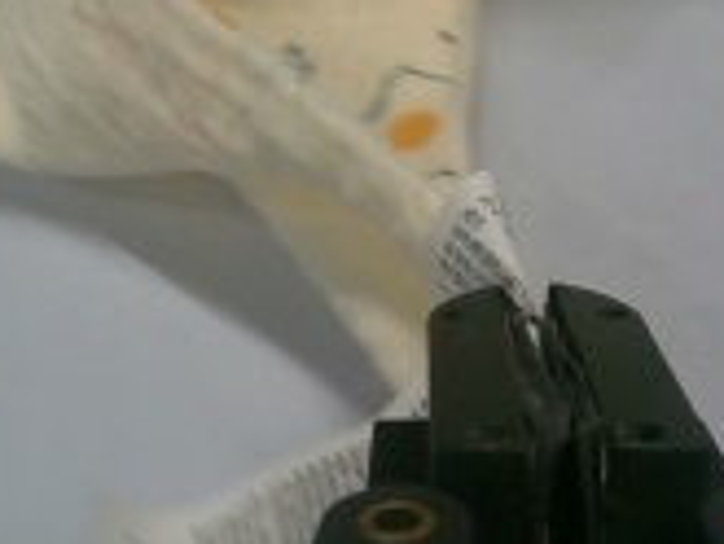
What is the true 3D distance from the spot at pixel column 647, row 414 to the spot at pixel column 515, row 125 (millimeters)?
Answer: 117 mm.
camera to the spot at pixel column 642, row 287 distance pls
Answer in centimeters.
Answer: 16.4 cm.
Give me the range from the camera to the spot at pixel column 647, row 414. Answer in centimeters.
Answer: 7.8 cm.
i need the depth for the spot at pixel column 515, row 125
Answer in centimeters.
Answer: 18.7 cm.
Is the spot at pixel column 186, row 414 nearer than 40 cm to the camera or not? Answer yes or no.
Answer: Yes.
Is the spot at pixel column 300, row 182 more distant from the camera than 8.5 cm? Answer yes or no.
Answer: Yes.
